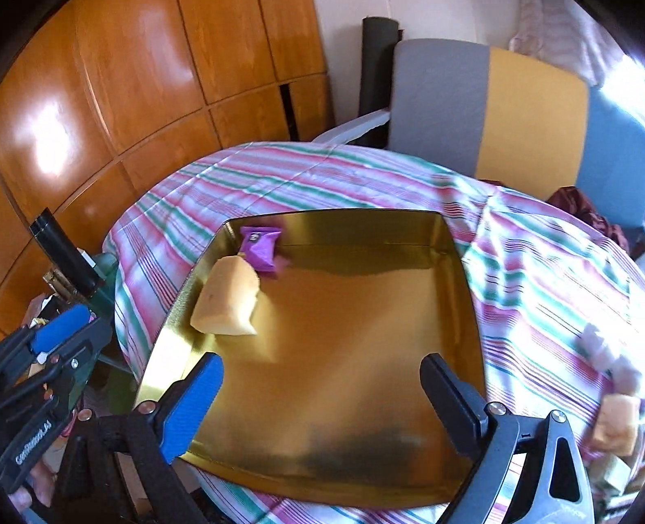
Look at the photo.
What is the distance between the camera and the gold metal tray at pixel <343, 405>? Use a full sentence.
The gold metal tray at pixel <343, 405> sits 18.5 centimeters from the camera.
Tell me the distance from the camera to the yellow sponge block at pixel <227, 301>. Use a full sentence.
Along the camera's viewing axis, the yellow sponge block at pixel <227, 301> is 21.7 centimeters out.
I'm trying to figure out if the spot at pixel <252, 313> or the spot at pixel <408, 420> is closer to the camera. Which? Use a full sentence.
Between the spot at pixel <252, 313> and the spot at pixel <408, 420>, the one closer to the camera is the spot at pixel <408, 420>.
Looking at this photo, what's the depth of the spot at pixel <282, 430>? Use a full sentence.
In camera coordinates, the spot at pixel <282, 430> has a depth of 17.5 centimeters.
